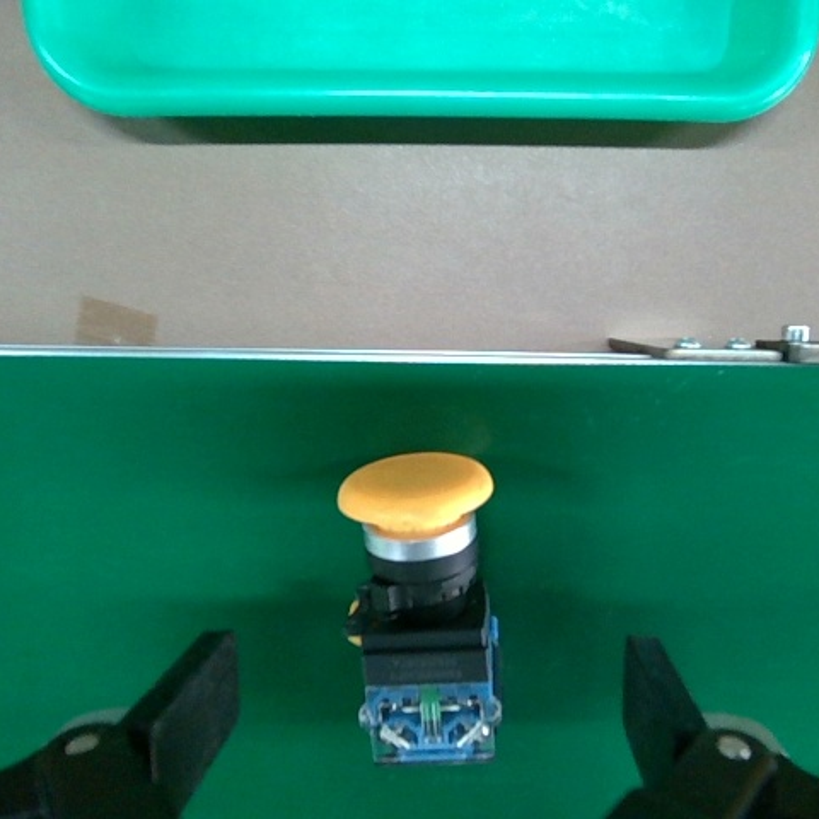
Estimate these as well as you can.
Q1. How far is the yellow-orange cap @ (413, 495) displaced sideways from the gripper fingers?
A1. left 0.006 m

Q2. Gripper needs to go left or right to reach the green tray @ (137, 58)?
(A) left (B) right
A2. A

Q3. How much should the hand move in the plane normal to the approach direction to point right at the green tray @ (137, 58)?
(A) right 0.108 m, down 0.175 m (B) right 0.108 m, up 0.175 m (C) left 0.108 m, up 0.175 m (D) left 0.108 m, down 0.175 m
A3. C

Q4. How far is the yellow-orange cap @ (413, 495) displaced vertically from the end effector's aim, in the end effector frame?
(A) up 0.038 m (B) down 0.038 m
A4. A

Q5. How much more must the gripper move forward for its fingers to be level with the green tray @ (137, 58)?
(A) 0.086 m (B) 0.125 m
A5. A

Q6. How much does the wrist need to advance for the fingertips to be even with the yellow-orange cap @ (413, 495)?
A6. 0.006 m

